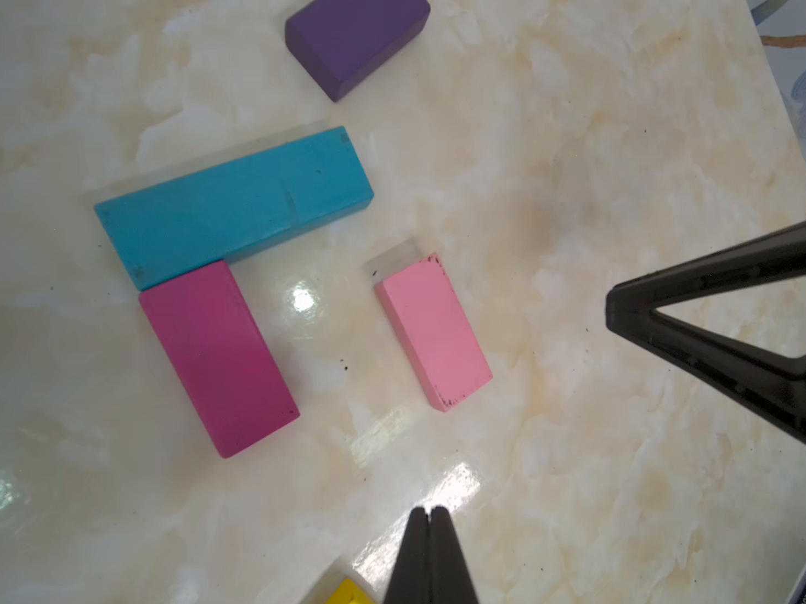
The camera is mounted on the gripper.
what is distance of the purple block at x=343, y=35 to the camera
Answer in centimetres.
15.3 centimetres
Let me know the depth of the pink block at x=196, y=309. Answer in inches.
5.0 inches
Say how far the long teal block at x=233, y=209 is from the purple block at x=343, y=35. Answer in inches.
3.3 inches
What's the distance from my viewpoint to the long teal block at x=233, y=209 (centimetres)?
13.3 centimetres
